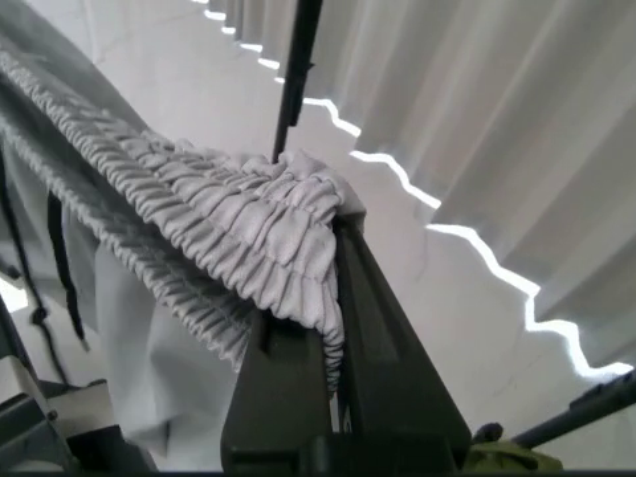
Q1. quick q: the point at column 481, row 166 under 300 centimeters from the cam? Yes or no?
A1. Yes.

Q2. What distance is the point at column 537, row 204 from the camera at?
A2. About 126 centimeters.

Q3. The point at column 513, row 387 nearer to the lens than the point at column 3, row 313? Yes or no?
A3. No.

Q4. distance from the point at column 537, row 204 to the point at column 435, row 243?
A4. About 32 centimeters.

Q5. How far off is the point at column 494, row 406 from whoever took this picture?
A5. About 112 centimeters.

Q6. From the camera, how far is the point at column 512, row 195?
A6. About 133 centimeters.

